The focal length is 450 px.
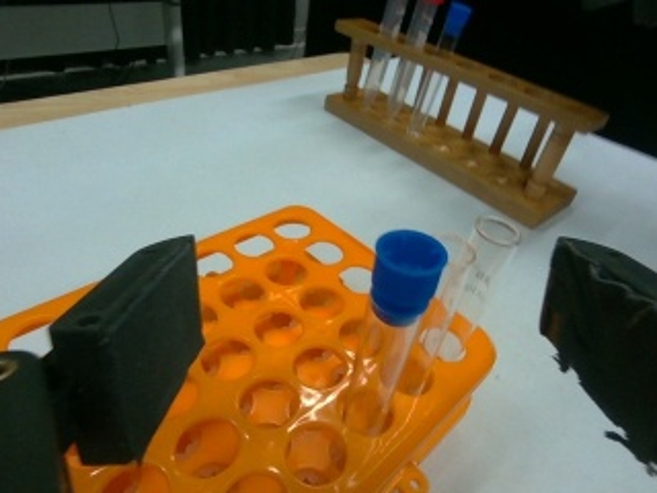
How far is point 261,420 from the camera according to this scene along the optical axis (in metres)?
0.15

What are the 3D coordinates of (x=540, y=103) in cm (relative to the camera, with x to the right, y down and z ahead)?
(14.4, -9.7, 29.9)

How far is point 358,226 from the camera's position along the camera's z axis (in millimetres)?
308

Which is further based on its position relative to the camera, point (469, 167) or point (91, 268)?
point (469, 167)

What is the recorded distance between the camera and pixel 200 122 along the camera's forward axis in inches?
15.77

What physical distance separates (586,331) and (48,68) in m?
2.33

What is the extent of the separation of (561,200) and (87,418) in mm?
361

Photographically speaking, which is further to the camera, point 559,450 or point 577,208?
point 577,208

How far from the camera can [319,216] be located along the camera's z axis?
0.742 ft

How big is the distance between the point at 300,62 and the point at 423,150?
328 mm

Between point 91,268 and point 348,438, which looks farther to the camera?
point 91,268

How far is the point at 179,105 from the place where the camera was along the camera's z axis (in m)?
0.42

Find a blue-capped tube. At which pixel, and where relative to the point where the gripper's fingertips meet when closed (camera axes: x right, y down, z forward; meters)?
[397, 309], offset (0.006, 0.007, -0.011)

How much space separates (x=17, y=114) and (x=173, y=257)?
0.43 m

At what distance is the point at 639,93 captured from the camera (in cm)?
75.4

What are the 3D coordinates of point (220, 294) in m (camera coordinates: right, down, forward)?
(-0.043, 0.019, 0.177)

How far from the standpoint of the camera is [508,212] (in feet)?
1.12

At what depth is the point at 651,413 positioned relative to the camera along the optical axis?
0.224 feet
